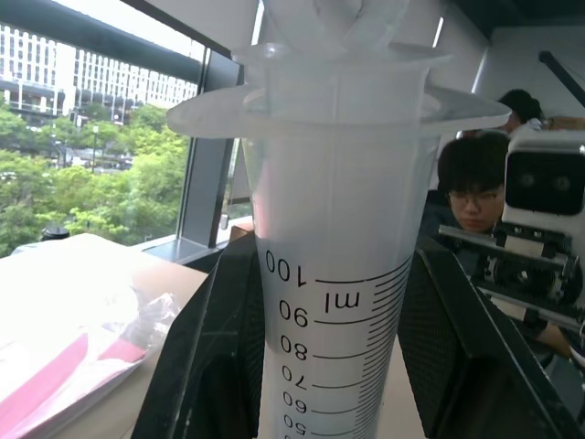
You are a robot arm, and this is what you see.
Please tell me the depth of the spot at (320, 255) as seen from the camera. About 65 mm.
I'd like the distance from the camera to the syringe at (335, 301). About 68 mm.
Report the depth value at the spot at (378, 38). About 61 mm.
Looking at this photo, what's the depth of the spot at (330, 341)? About 73 mm.
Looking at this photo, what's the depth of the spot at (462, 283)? About 67 mm.
